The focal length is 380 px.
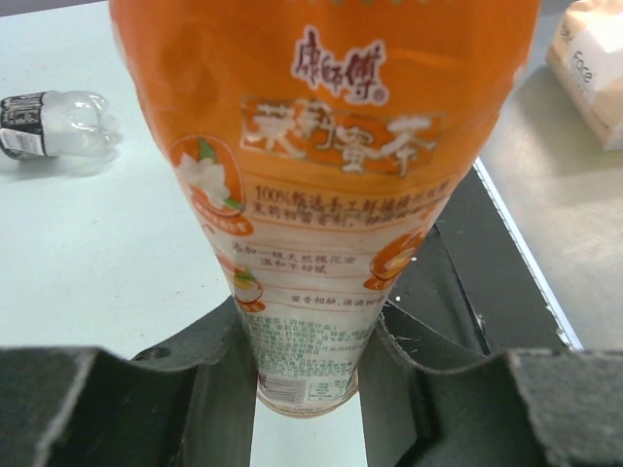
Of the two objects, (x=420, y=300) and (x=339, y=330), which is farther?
(x=420, y=300)

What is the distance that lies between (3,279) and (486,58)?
16.25 inches

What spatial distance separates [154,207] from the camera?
359 mm

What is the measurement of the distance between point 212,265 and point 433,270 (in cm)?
18.6

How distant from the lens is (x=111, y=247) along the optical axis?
34.0cm

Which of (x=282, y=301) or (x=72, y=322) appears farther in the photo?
(x=72, y=322)

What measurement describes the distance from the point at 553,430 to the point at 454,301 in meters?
0.281

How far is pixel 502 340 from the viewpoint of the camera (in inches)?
11.00

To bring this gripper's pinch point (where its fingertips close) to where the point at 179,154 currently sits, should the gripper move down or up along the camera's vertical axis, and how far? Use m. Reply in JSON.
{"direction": "up", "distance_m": 0.029}

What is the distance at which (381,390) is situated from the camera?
3.60 inches

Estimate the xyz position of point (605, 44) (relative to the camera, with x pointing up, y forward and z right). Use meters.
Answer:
(0.170, 0.333, 0.257)

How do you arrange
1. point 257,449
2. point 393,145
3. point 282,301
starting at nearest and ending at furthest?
point 393,145
point 282,301
point 257,449

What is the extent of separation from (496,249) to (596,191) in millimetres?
119

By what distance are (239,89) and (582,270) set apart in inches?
13.68

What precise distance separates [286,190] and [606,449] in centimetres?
4.3

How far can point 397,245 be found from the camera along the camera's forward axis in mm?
65

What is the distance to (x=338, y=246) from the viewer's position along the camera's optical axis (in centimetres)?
6.2

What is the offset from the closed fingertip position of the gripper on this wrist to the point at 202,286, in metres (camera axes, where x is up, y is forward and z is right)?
(-0.024, 0.169, -0.092)

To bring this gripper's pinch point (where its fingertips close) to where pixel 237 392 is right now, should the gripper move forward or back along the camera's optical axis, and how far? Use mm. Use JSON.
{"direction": "back", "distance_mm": 57}

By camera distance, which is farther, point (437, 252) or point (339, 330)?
point (437, 252)

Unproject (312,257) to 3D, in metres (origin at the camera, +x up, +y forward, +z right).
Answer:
(-0.004, 0.065, 0.000)

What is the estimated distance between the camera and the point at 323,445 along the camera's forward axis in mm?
258

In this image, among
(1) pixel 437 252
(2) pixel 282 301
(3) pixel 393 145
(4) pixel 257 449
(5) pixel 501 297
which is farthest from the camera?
(1) pixel 437 252

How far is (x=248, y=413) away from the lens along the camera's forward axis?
0.109 metres

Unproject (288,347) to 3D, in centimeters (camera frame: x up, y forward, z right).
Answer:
(-2.8, 9.4, -0.7)

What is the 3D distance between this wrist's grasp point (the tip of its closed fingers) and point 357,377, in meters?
0.041

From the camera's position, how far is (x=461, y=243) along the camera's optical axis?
1.048ft
